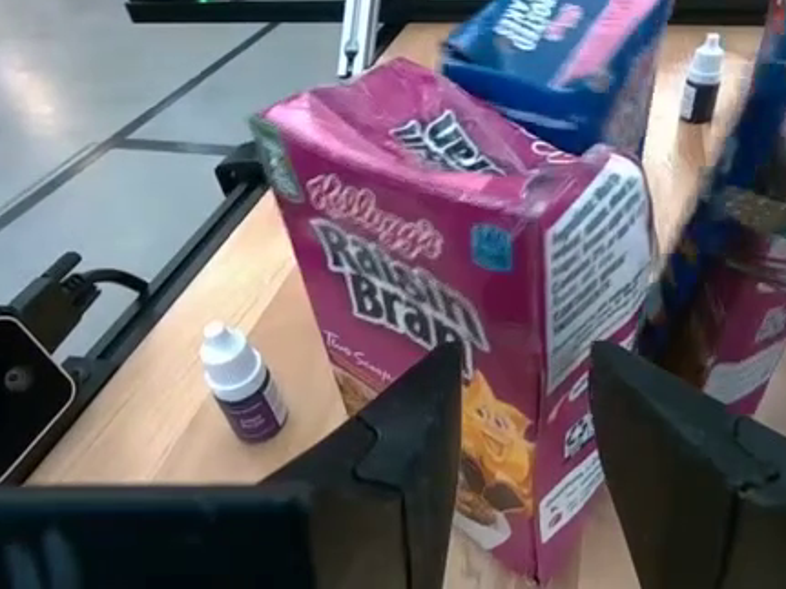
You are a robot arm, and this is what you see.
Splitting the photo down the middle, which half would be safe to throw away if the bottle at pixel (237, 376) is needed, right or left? Right.
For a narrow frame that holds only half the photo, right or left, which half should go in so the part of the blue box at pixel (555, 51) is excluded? Left.
